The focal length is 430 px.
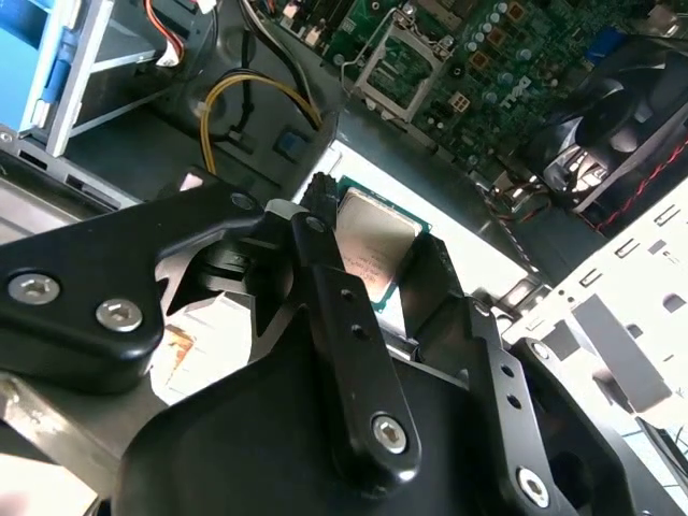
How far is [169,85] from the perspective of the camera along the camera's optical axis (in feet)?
1.027

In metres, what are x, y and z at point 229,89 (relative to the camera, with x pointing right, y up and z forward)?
(-0.089, 0.129, 0.333)

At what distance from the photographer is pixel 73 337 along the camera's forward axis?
0.062m

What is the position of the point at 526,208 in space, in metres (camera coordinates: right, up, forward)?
(0.129, 0.033, 0.299)

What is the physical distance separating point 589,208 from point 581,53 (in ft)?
0.506

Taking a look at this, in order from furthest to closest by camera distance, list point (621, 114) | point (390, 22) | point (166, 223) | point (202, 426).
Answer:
point (390, 22)
point (621, 114)
point (166, 223)
point (202, 426)

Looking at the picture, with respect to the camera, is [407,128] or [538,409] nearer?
[538,409]

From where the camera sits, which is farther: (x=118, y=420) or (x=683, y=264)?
(x=683, y=264)

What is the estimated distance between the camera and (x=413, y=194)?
0.212m

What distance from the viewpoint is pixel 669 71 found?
0.220m

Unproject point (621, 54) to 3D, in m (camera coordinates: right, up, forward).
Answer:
(0.165, 0.119, 0.249)

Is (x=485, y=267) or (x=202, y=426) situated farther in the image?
(x=485, y=267)

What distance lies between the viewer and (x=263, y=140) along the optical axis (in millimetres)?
352

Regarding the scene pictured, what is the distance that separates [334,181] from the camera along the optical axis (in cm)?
15.1

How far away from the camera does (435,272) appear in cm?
14.1

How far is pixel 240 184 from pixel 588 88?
0.841 feet

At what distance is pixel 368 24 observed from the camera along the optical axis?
299 mm

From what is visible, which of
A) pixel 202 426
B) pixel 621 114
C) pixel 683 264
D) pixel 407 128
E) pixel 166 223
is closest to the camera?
pixel 202 426

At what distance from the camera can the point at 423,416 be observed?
80 mm

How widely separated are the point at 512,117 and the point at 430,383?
0.969ft

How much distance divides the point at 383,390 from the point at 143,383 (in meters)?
0.041

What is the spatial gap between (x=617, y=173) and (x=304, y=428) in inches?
8.03
